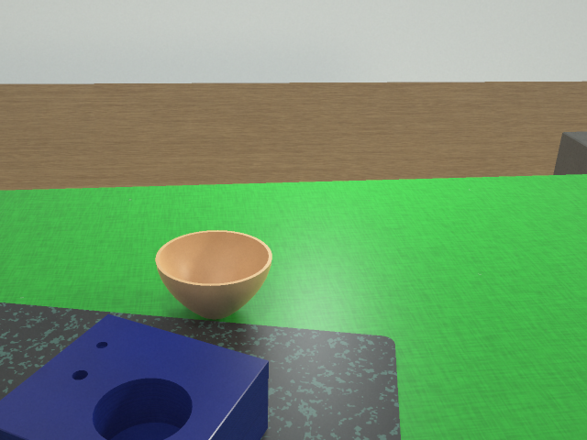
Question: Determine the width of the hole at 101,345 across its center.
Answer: 0.3 inches

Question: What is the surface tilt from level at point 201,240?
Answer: 78 degrees

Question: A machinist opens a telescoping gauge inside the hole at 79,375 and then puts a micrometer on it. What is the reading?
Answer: 0.3 inches

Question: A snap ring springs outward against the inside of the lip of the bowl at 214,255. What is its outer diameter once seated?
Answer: 3.3 inches

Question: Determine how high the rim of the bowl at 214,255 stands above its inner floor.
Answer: 1.5 inches

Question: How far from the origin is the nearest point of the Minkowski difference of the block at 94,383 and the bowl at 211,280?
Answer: 2.3 inches

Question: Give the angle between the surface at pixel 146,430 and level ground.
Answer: 0 degrees

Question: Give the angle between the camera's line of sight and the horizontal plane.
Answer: 25 degrees

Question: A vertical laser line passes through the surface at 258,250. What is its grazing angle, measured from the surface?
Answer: 13 degrees

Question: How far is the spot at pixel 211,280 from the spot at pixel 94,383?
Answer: 7.5 inches

